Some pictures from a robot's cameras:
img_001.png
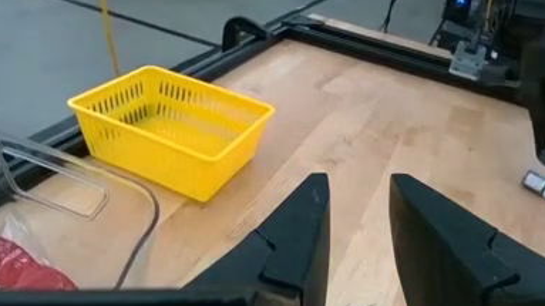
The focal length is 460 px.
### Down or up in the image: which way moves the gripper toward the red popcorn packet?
Down.

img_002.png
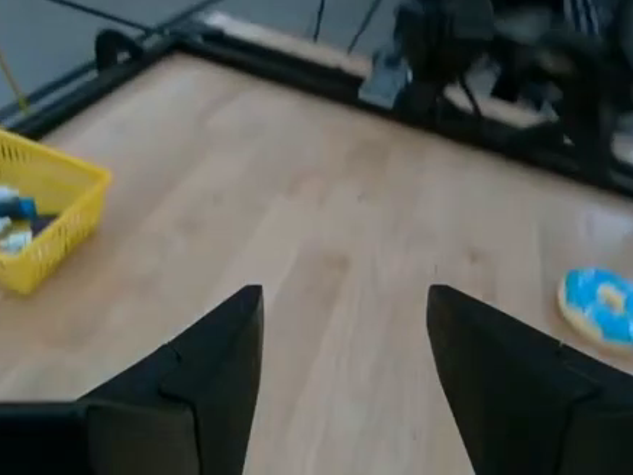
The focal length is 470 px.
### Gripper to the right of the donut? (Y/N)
N.

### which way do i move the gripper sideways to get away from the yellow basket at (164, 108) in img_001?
Right.

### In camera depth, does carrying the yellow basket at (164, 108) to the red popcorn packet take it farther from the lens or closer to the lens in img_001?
Closer.

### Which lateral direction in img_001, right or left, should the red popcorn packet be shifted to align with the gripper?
Right.

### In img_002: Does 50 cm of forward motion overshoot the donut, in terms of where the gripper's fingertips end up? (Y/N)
Y.

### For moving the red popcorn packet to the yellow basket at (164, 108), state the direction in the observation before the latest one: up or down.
Up.

